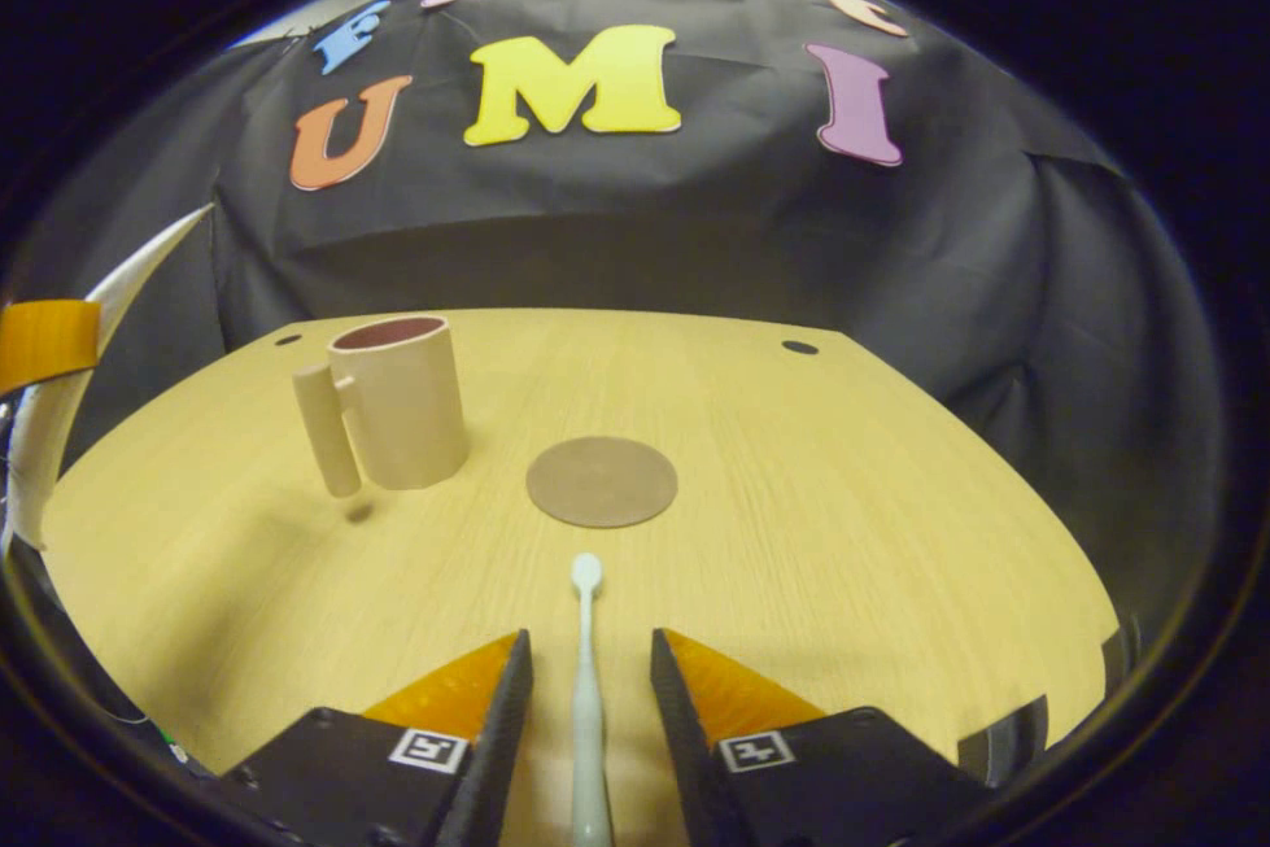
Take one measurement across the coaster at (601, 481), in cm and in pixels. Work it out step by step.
Real size ≈ 9.3 cm
Edges: (526, 482), (677, 482)
Size in the image = 677 - 526 = 151 px
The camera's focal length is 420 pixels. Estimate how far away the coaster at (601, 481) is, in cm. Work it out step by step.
Distance = focal length * real size / size in the image = 420 * 9.3 / 151 = 25.9 cm
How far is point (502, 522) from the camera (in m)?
0.221
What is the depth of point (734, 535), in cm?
21.0
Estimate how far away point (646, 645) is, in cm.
15.4
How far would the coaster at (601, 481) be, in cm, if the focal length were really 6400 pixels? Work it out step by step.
Distance = focal length * real size / size in the image = 6400 * 9.3 / 151 = 394.2 cm
